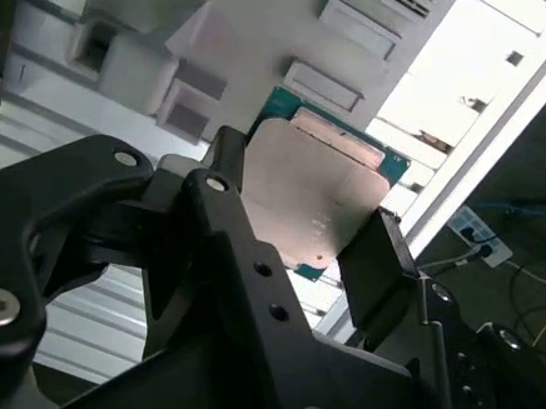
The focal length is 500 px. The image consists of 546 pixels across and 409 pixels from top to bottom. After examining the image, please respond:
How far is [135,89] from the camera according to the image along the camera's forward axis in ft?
0.735

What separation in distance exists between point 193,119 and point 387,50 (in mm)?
145

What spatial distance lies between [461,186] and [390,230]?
28.9cm

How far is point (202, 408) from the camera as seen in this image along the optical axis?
0.219 ft

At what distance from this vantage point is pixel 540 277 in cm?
144.2

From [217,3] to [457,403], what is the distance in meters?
0.313

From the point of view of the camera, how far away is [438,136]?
1.260ft

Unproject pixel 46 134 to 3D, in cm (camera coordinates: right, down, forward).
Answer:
(-18.2, -5.6, 39.8)

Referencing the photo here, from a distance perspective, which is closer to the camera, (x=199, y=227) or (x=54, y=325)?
(x=199, y=227)

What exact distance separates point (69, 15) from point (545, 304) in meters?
1.569

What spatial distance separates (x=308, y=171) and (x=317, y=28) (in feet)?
0.748

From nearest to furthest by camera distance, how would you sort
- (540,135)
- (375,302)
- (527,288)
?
(375,302) → (540,135) → (527,288)

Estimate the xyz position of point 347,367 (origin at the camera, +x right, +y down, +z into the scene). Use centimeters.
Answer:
(1.3, 2.8, 8.6)

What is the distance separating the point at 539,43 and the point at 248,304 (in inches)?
13.88

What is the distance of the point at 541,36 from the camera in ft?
1.127

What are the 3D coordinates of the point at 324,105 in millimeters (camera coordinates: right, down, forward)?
(37, -71, 357)

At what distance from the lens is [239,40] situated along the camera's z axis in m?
0.347

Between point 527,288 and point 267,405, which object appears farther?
point 527,288

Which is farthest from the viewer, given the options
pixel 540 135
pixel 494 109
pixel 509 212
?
pixel 509 212

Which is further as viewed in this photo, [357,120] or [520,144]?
[520,144]

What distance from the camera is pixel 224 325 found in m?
0.078

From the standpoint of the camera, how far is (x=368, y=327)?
0.131m

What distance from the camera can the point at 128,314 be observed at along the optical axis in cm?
50.0
